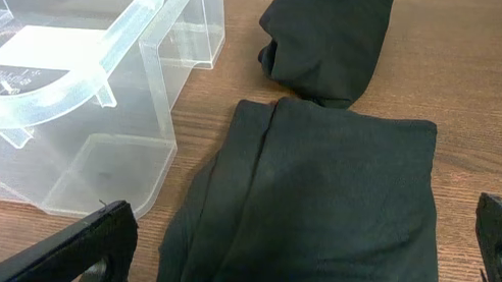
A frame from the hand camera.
Q: how far are the fingertips from the folded black garment seen at [315, 190]?
Options: 7.1 centimetres | 26.7 centimetres | 13.7 centimetres

13.7 centimetres

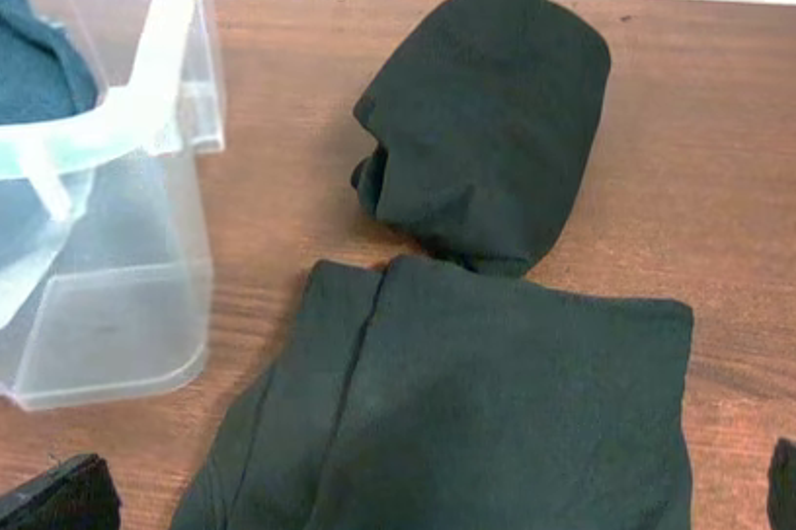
Q: how far are the fingertips from the flat folded black garment seen at [461, 435]?
Options: 13.7 centimetres | 3.8 centimetres | 7.2 centimetres | 2.0 centimetres

13.7 centimetres

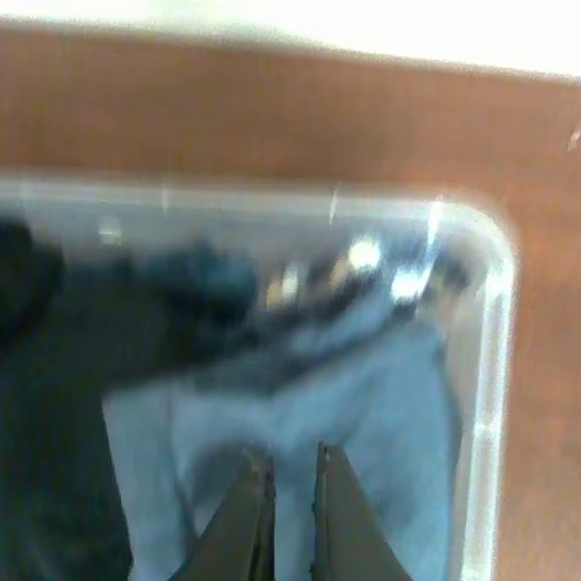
Q: how far are the fingertips from the light blue cloth seen at [302, 410]?
Options: 58.2 centimetres | 26.5 centimetres | 5.5 centimetres | 12.0 centimetres

12.0 centimetres

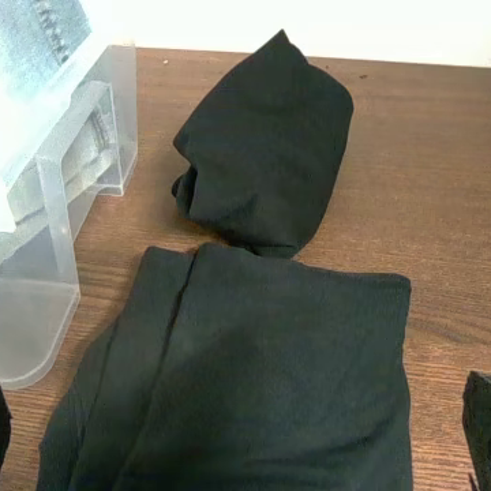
Q: how far are the fingertips from the flat black garment seen at [262, 370]?
Options: 6.8 centimetres | 3.4 centimetres | 13.9 centimetres

13.9 centimetres

